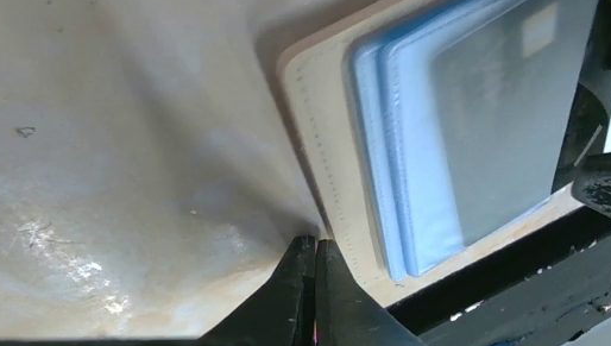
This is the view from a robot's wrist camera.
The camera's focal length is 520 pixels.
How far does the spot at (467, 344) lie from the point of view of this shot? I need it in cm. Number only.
26.1
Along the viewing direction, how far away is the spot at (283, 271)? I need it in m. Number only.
0.113
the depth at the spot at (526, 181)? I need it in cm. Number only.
15.4
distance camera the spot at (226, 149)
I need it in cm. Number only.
11.5
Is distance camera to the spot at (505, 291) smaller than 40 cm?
Yes
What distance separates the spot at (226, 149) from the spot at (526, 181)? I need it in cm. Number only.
9.3
